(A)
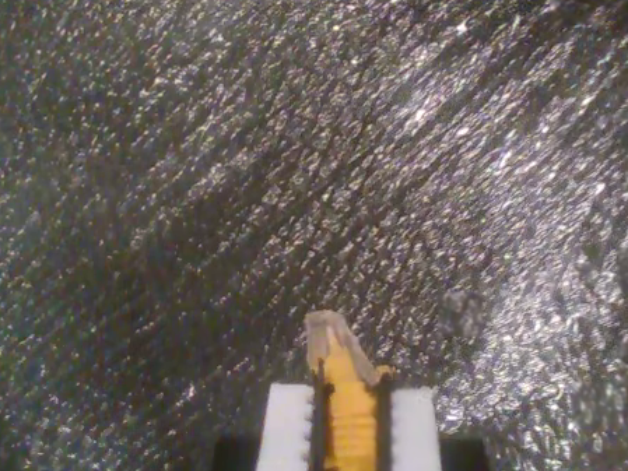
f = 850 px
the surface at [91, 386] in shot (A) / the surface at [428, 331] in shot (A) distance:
130 millimetres.
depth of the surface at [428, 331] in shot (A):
318 millimetres.
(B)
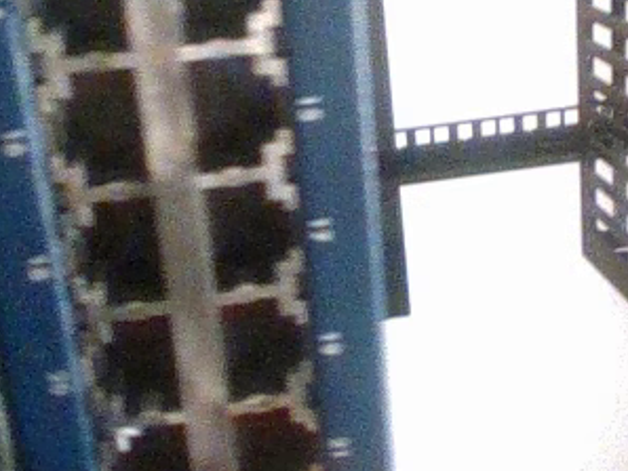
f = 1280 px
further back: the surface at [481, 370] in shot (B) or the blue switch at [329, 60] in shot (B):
The surface at [481, 370] in shot (B).
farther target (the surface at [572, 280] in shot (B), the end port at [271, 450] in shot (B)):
The surface at [572, 280] in shot (B).
